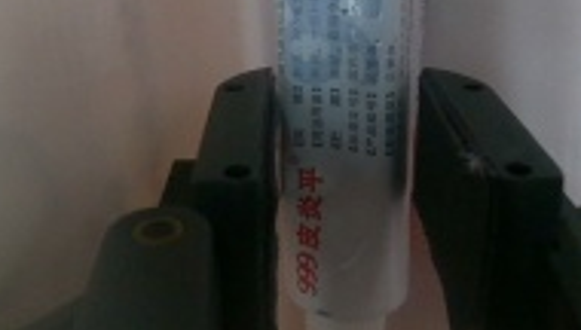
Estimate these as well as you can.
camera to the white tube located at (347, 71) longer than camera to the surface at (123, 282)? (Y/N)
Y.
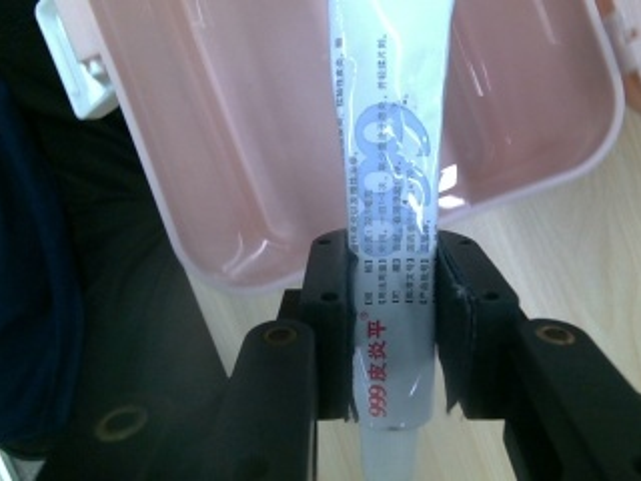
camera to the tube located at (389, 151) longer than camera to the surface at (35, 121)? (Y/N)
N.
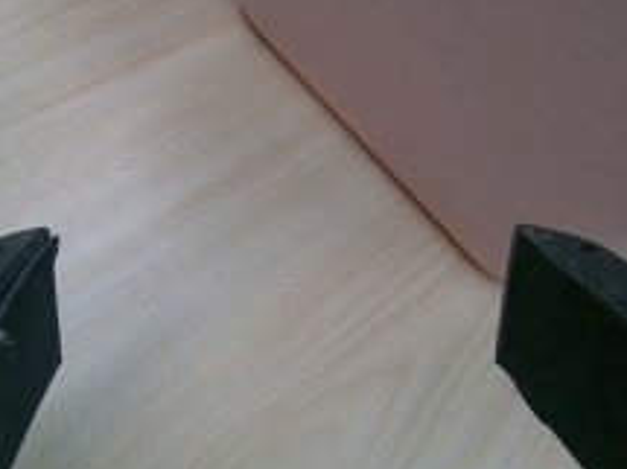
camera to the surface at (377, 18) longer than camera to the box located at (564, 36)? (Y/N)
Y.
